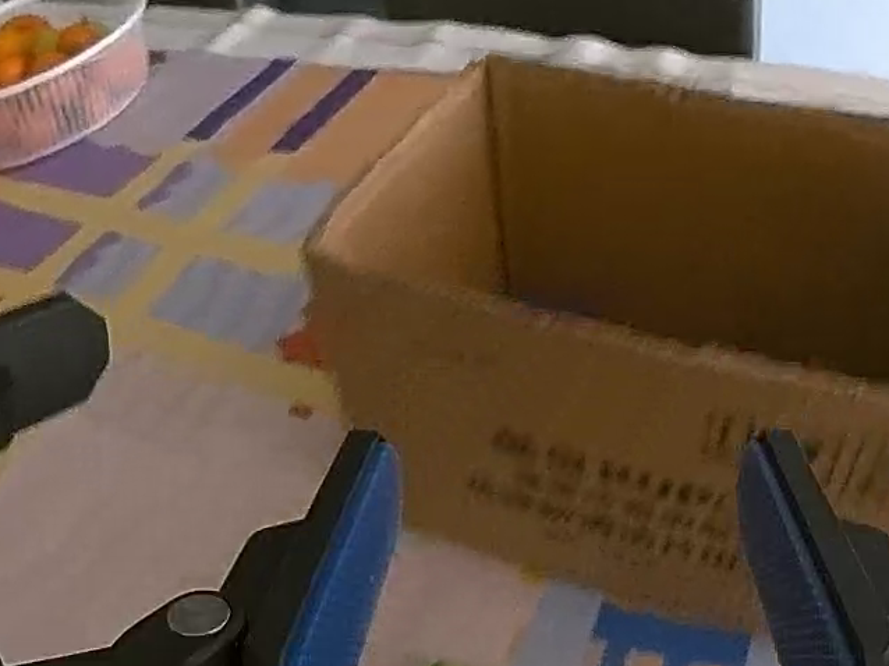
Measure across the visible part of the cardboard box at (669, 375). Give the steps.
True size ≈ 20.3 cm
Opposite edges: (633, 604), (715, 96)
Size in the image = sqrt((715 - 633)^2 + (604 - 96)^2) = 515 px
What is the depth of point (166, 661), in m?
0.07
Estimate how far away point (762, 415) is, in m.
0.22
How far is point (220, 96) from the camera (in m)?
0.68
